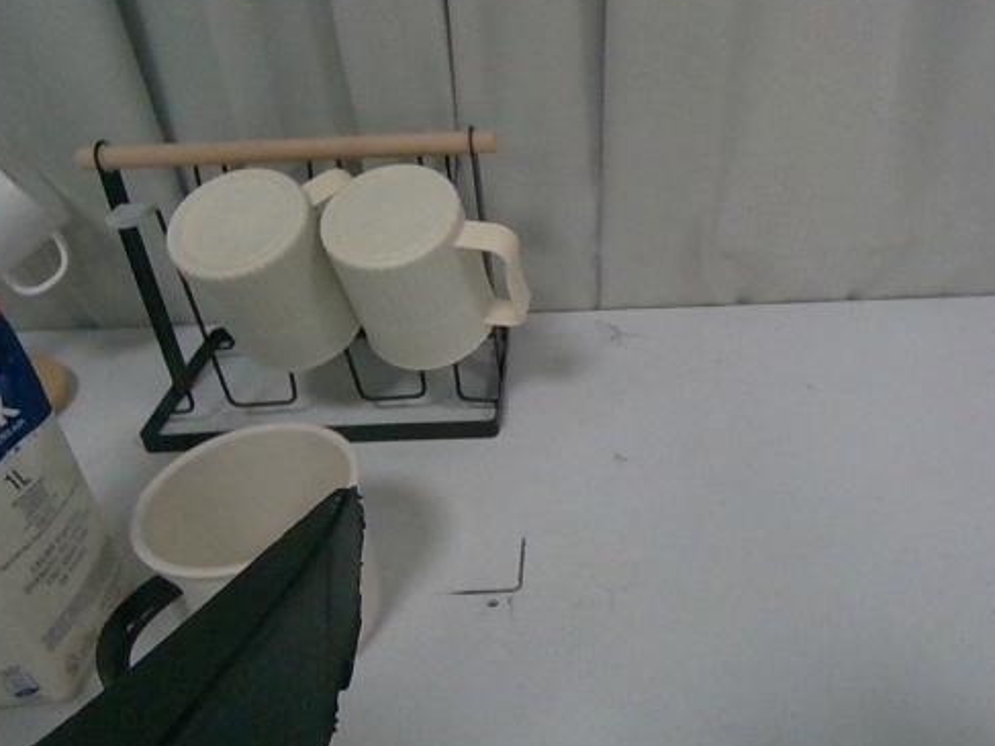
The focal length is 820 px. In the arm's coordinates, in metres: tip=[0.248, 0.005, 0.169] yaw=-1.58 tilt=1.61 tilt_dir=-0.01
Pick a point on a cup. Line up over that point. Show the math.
Cup: at (401, 240)
Going straight down, the gripper lands: below the picture
Gap right in the picture ~ -0.111 m
Gap up in the picture ~ 0.304 m
Picture right, in the arm's axes = (cos(yaw), sin(yaw)) = (cos(-1.58), sin(-1.58)) = (-0.009, -1.000)
Picture up, in the arm's axes = (-sin(yaw), cos(yaw)) = (1.000, -0.009)
Move = gap right * picture right + gap up * picture up = -0.111 * (-0.009, -1.000) + 0.304 * (1.000, -0.009) = (0.305, 0.108) m
Goal = tip + move = (0.248, 0.005) + (0.305, 0.108) = (0.553, 0.113) m
Length of the move = sqrt(0.305**2 + 0.108**2) = 0.324 m
Lined up to begin with (within 0.02 m)? 0.324 >= 0.02, so no
